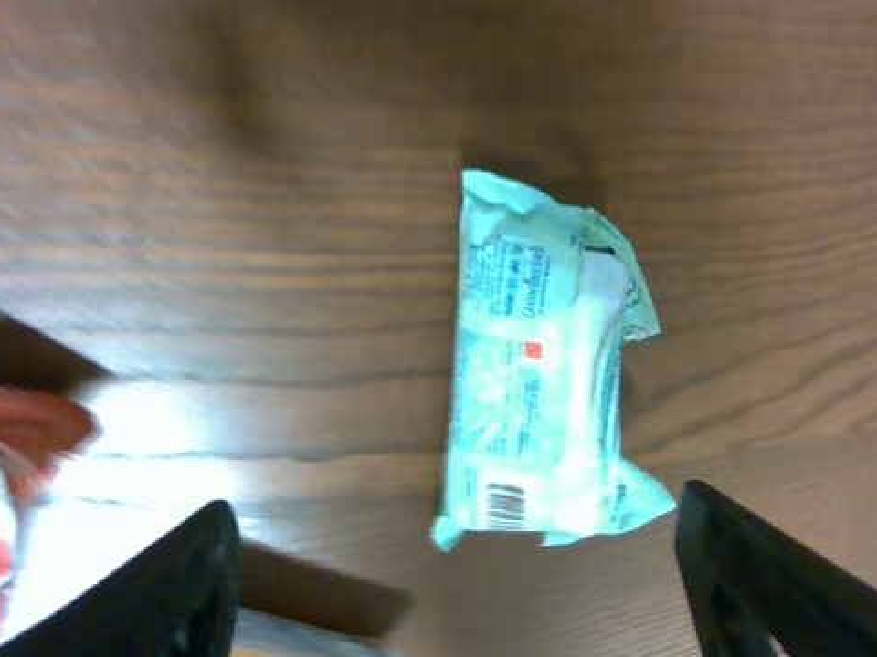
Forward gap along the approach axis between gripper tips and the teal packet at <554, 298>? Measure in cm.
8.5
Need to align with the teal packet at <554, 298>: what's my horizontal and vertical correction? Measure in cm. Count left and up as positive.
-3.1, +0.8
